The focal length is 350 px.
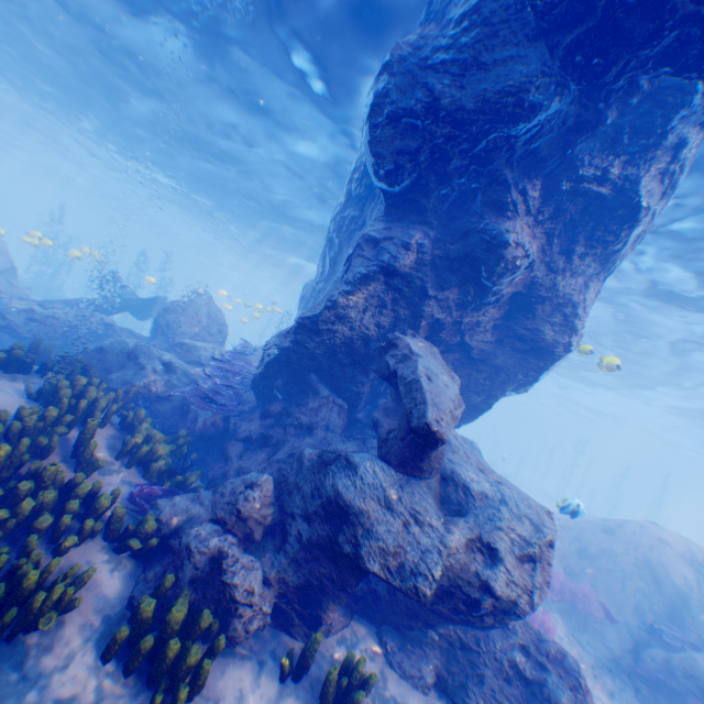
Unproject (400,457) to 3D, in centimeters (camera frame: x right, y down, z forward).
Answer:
(76, 163, 545)

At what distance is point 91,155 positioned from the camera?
29141 millimetres

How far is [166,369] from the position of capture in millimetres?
9992

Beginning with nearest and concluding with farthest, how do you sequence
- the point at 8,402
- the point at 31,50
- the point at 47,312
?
the point at 8,402 < the point at 47,312 < the point at 31,50

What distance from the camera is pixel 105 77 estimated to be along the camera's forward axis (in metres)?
16.7

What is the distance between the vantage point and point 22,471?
4.98 metres

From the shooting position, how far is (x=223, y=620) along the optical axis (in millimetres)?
4645

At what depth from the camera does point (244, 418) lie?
8.72m

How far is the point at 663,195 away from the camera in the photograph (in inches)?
293

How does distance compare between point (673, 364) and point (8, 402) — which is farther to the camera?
point (673, 364)

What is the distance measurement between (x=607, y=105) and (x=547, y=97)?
117 cm

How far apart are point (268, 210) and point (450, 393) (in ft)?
74.8

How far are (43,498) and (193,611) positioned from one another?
2.33 metres

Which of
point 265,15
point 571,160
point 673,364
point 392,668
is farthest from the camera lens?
point 673,364

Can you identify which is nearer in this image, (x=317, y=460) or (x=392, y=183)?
(x=317, y=460)

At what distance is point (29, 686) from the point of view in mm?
3357

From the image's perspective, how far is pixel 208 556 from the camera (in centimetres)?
453

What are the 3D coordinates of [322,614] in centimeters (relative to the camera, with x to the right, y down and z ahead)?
(-43, 387, 519)

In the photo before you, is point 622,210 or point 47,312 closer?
point 622,210

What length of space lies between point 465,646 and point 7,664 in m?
5.94

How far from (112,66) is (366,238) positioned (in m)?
16.9

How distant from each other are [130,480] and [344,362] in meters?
4.55

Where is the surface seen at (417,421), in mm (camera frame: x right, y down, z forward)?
(922, 984, 4957)
